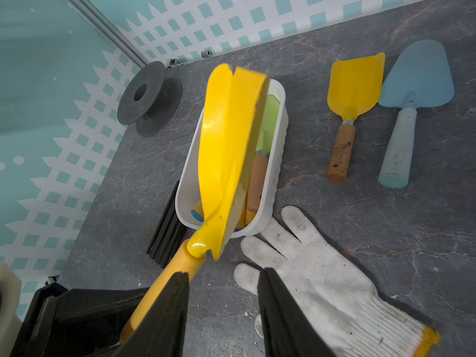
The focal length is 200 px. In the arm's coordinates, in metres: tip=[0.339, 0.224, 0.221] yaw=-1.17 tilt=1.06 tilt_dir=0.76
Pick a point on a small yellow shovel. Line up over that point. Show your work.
Small yellow shovel: pixel (354, 89)
Spot straight below the gripper: (309, 288)
Offset right in the picture ≈ 0.113 m
Offset up in the picture ≈ 0.248 m
Picture right, in the arm's axes = (cos(yaw), sin(yaw)) = (cos(-1.17), sin(-1.17)) = (0.390, -0.921)
Picture up, in the arm's axes = (-sin(yaw), cos(yaw)) = (0.921, 0.390)
Move = offset right × picture right + offset up × picture up = 0.113 × (0.390, -0.921) + 0.248 × (0.921, 0.390) = (0.272, -0.007) m
Goal = tip + move = (0.339, 0.224) + (0.272, -0.007) = (0.611, 0.217) m
Length of the move = √(0.272² + (-0.007)²) = 0.272 m
Lined up already (within 0.02 m)? 0.272 ≥ 0.02, so no
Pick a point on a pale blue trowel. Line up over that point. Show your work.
Pale blue trowel: pixel (414, 77)
Spot straight below the gripper: (309, 288)
Offset right in the picture ≈ 0.177 m
Offset up in the picture ≈ 0.230 m
Picture right, in the arm's axes = (cos(yaw), sin(yaw)) = (cos(-1.17), sin(-1.17)) = (0.390, -0.921)
Picture up, in the arm's axes = (-sin(yaw), cos(yaw)) = (0.921, 0.390)
Move = offset right × picture right + offset up × picture up = 0.177 × (0.390, -0.921) + 0.230 × (0.921, 0.390) = (0.281, -0.073) m
Goal = tip + move = (0.339, 0.224) + (0.281, -0.073) = (0.620, 0.151) m
Length of the move = √(0.281² + (-0.073)²) = 0.290 m
Lined up already (within 0.02 m)? 0.290 ≥ 0.02, so no
